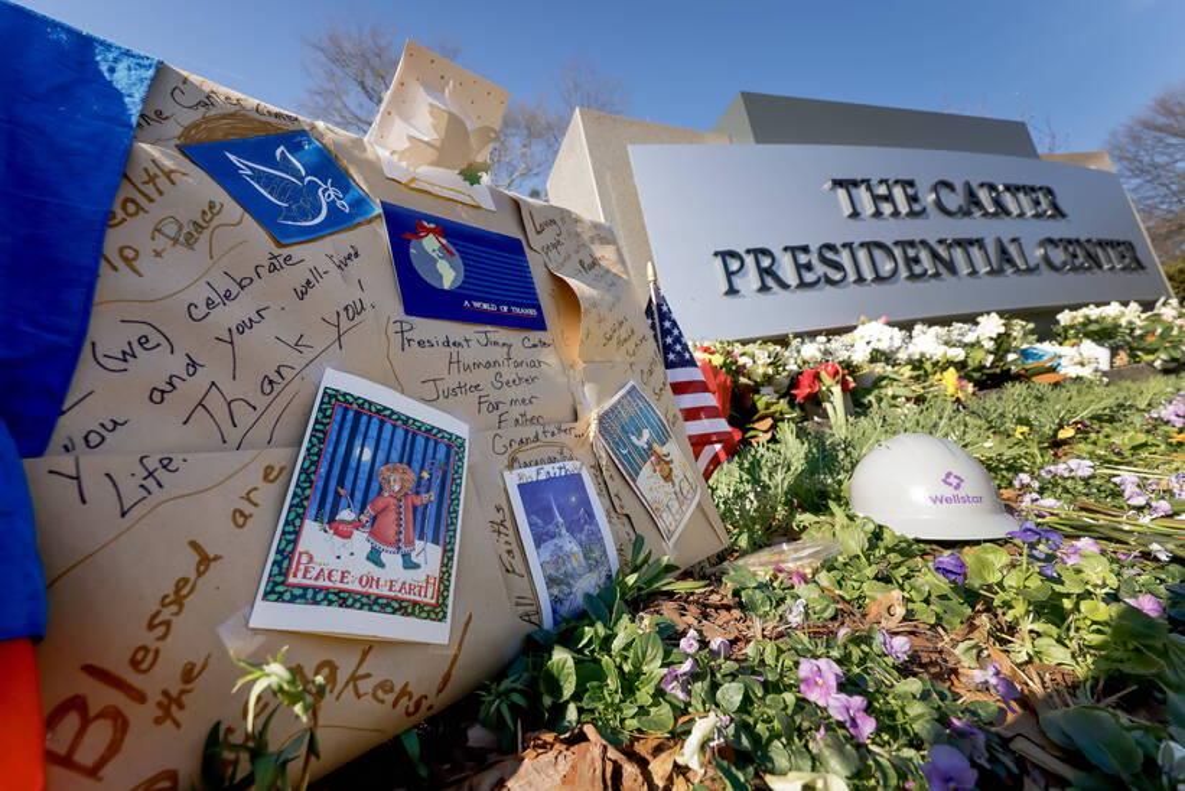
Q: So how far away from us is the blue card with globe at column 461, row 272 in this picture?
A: It's 47.6 centimeters away.
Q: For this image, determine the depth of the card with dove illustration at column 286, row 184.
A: Approximately 39.9 centimeters.
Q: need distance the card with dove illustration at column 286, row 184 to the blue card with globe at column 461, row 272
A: Close to 13.6 centimeters.
